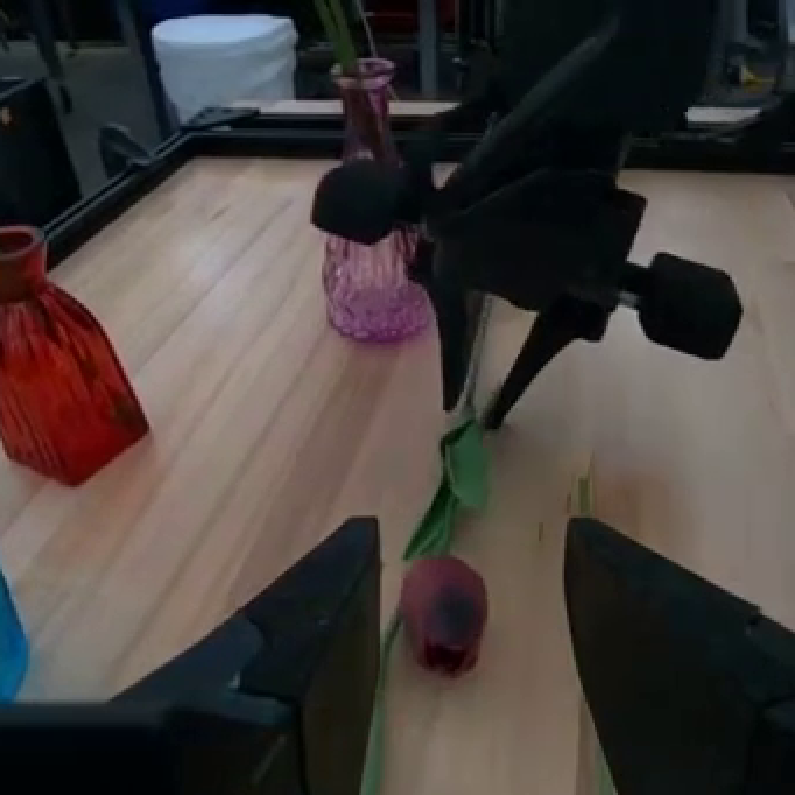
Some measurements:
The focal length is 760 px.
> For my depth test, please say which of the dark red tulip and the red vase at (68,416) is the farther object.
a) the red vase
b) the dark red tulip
a
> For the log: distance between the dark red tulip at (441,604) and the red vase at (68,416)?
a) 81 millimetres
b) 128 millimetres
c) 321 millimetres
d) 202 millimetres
d
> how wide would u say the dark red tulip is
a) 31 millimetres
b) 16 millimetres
a
